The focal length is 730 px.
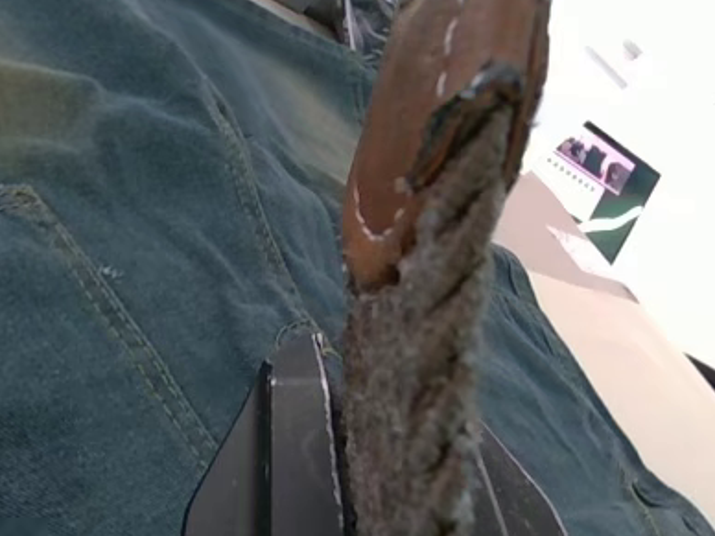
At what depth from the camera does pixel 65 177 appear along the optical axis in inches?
8.90

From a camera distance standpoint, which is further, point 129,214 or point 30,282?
point 129,214

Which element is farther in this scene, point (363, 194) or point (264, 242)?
point (264, 242)

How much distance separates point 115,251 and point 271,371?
15.4 cm

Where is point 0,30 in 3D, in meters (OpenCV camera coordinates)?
(-0.131, -0.087, 0.259)

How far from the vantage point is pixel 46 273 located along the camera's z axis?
0.195 meters

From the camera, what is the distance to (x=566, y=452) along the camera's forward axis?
1.164 feet

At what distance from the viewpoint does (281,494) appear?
6.4 cm

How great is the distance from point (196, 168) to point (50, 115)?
5.8 centimetres

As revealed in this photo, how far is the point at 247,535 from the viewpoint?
0.202ft

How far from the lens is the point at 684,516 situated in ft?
1.316

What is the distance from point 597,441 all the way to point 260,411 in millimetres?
349

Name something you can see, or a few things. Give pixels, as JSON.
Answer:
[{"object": "braided belt", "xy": [432, 477]}]

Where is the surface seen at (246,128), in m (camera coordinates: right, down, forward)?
(-0.053, -0.065, 0.341)

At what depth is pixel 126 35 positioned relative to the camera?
310 mm

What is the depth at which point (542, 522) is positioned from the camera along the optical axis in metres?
0.068

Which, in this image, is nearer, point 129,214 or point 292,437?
point 292,437

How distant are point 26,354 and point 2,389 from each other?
1.4 centimetres
